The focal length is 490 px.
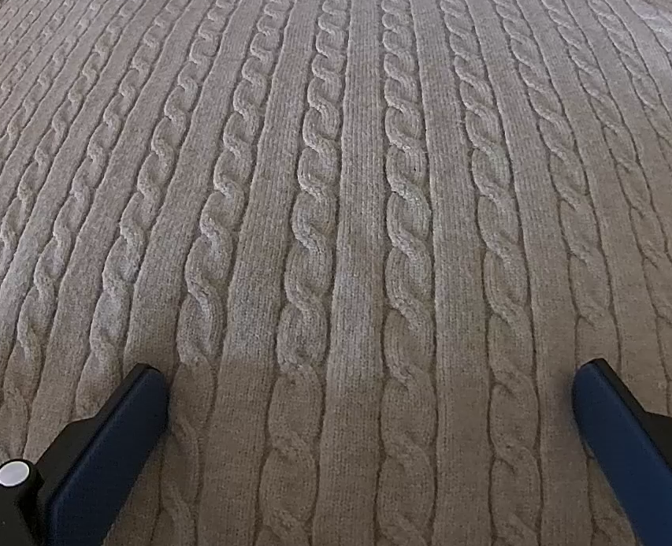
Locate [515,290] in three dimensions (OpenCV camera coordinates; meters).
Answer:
(0.047, 0.005, 0.122)

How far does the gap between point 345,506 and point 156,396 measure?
0.165 feet

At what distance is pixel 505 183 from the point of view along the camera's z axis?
13.9 centimetres

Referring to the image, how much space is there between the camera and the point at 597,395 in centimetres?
9.4

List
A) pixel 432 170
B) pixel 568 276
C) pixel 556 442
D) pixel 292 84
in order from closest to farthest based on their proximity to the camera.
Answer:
1. pixel 556 442
2. pixel 568 276
3. pixel 432 170
4. pixel 292 84

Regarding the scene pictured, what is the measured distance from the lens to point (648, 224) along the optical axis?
127 mm

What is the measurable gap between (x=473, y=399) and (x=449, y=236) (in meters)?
0.046

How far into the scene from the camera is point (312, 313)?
0.404ft

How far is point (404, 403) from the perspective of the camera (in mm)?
110

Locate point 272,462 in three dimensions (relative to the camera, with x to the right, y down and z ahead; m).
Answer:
(-0.015, 0.044, 0.105)

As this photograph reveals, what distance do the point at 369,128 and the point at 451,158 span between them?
0.030 meters

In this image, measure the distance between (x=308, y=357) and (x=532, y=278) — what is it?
6.2 cm

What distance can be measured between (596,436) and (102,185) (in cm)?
16.2

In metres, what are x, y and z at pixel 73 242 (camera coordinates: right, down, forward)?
(-0.084, -0.008, 0.138)

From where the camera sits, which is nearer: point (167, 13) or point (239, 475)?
point (239, 475)

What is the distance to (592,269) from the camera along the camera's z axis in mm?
122

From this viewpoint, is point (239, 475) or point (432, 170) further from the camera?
point (432, 170)

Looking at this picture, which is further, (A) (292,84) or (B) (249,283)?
(A) (292,84)

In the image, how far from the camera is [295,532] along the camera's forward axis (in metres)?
0.097

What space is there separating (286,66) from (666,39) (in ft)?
0.605

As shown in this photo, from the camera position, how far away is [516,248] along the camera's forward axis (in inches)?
5.04

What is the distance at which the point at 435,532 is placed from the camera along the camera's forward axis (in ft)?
0.312

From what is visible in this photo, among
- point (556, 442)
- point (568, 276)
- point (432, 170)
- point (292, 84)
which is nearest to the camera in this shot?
point (556, 442)
